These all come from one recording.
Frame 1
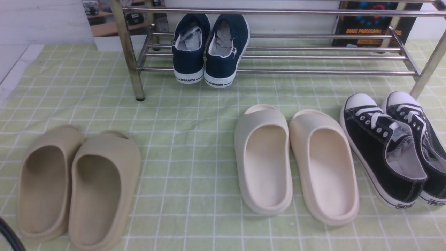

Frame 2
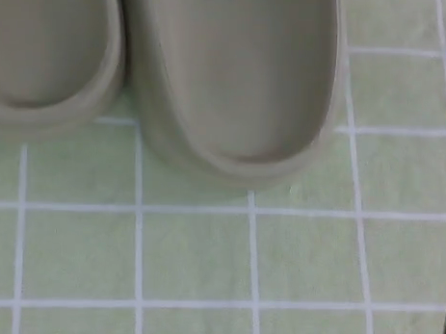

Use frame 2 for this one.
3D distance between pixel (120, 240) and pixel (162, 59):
0.076 m.
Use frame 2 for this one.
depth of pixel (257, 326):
0.354 m.
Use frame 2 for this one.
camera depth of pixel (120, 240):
0.353 m.
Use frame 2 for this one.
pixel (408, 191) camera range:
0.384 m.
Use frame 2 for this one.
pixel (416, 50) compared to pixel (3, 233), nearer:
Pixel (3, 233).
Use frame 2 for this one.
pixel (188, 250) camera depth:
0.357 m.
